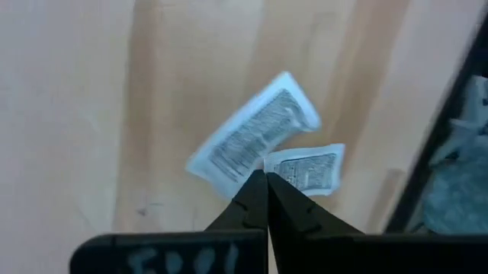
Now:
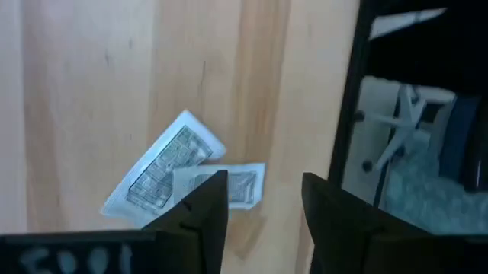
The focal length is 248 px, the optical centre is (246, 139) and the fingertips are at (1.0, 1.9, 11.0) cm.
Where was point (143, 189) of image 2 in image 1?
[228, 152]
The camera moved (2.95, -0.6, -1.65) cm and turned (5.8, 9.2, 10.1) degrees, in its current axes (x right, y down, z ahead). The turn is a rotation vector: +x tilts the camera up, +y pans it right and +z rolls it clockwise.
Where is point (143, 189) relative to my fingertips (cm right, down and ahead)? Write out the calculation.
Same point in image 1: (228, 152)
Lens distortion: small
With the camera's turn undone = (228, 152) rotated by (-5.8, -9.2, -10.1) degrees = (192, 185)
Disparity in x = 192 - 143 = 49 px
Pixels from centre = 192 - 246 = -54 px
Depth = (focal length * move right - pixels from centre * move ahead) / disparity = (248 * 2.95 - (-54) * (-1.65)) / 49 = (731.6 - 89.1) / 49 = 642.5 / 49 = 13.1 cm
Right of the camera = (x - centre x) * depth / focal length = (143 - 246) * 13.1 / 248 = -5.4 cm
Down from the camera = (y - centre y) * depth / focal length = (189 - 139) * 13.1 / 248 = 2.6 cm
From the fingertips = (right, down, depth) - fingertips = (-5.4, 2.6, 13.1) - (1.0, 1.9, 11.0) = (-6.4, 0.7, 2.1) cm
Between the fingers? no
